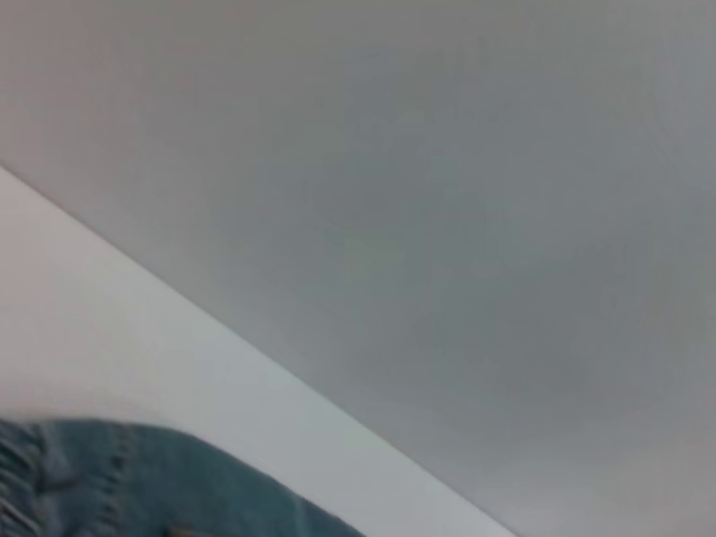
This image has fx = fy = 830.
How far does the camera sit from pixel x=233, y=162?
Approximately 37.6 centimetres.
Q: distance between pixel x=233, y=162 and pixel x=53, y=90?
Approximately 8.1 centimetres.
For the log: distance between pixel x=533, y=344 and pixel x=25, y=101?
Approximately 33.3 centimetres.
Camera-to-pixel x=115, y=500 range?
Approximately 33.0 centimetres.
